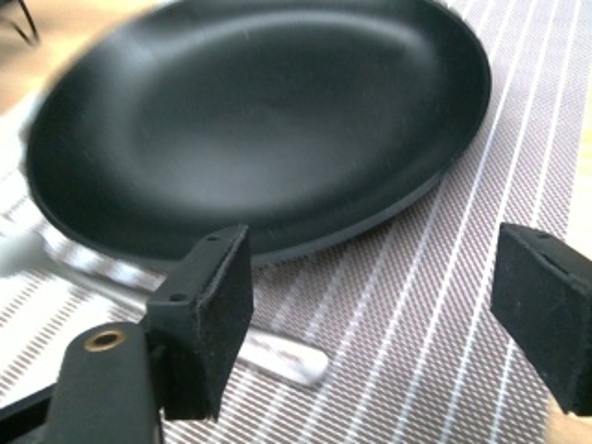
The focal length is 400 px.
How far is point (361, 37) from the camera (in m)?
0.23
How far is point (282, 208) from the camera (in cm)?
17.5
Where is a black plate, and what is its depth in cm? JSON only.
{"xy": [274, 115], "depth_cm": 20.8}
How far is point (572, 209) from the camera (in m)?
0.17
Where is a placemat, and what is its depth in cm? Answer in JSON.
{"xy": [431, 382], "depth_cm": 13.4}
